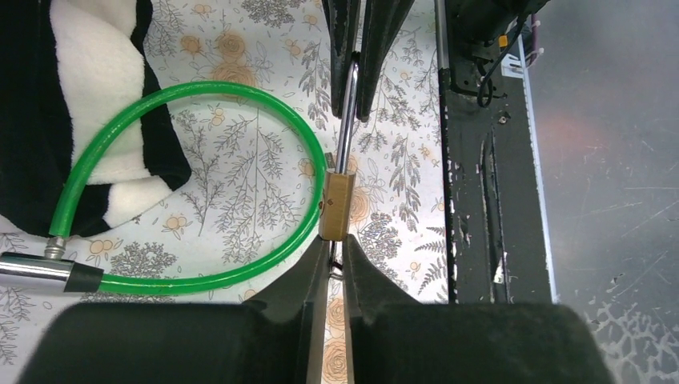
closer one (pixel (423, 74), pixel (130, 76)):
pixel (130, 76)
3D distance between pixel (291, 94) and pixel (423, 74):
166 millimeters
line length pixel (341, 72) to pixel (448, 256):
285 millimeters
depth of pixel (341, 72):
130 millimeters
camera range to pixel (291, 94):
362 millimeters
